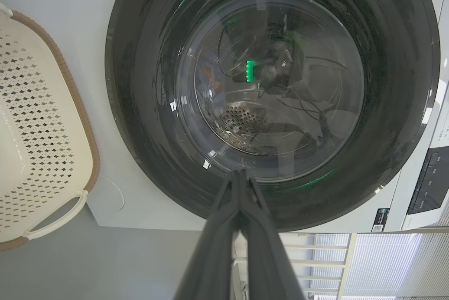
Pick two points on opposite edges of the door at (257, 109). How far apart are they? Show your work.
Actual span ≈ 45.9 cm
Endpoints: (112, 109), (425, 109)
Span in the image = 425 - 112 = 313 px
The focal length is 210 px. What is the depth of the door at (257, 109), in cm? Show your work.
Depth = focal length · actual span / span in the image = 210 · 45.9 / 313 = 30.8 cm
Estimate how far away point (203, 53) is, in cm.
33.5
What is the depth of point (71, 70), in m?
0.35
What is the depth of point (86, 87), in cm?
36.2
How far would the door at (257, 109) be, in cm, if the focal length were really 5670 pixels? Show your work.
Depth = focal length · actual span / span in the image = 5670 · 45.9 / 313 = 831.5 cm
